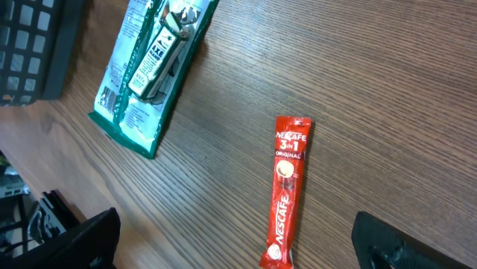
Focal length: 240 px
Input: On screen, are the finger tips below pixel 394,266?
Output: No.
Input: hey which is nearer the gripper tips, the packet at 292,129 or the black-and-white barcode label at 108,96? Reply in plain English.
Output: The packet is closer.
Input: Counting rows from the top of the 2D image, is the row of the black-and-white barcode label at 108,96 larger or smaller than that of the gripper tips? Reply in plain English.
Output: The row number is smaller for the black-and-white barcode label at 108,96.
